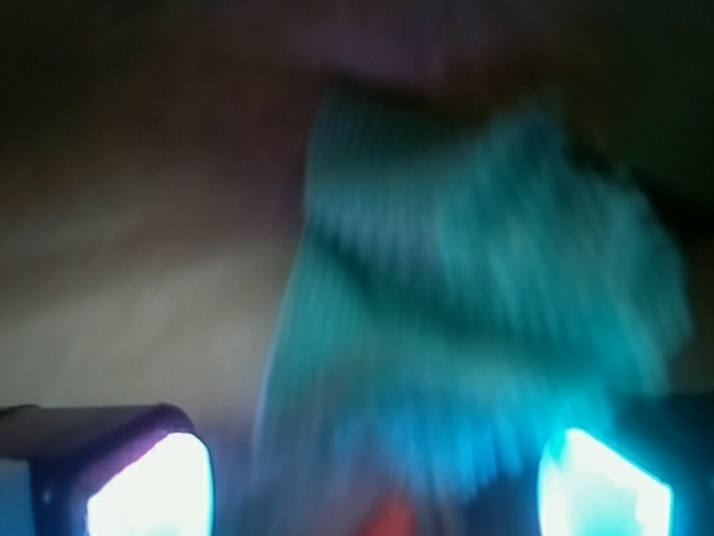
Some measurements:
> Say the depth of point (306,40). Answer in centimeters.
11 cm.
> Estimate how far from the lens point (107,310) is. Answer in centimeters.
9 cm.
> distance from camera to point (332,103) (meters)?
0.10 m.
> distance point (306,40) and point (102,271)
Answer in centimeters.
7 cm.
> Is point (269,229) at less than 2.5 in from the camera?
No.
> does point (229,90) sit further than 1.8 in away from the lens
Yes.
